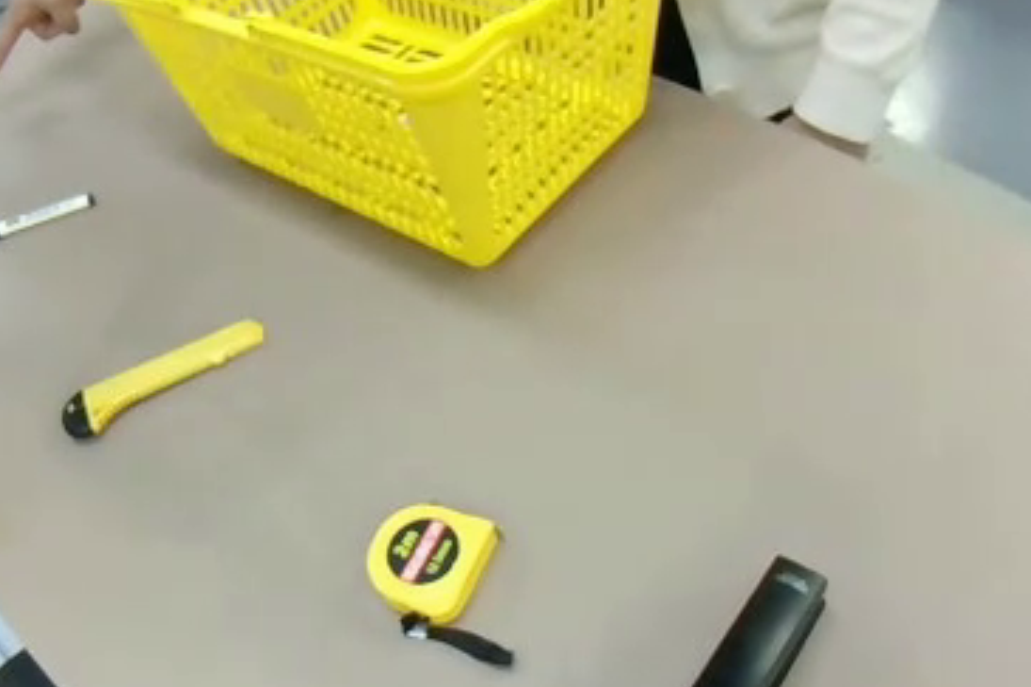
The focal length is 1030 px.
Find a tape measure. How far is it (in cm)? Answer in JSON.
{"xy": [433, 549], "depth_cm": 53.0}
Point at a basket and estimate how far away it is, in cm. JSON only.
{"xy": [396, 12], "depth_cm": 79.3}
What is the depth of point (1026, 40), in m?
1.973
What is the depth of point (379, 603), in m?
0.544
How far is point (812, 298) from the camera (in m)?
0.589
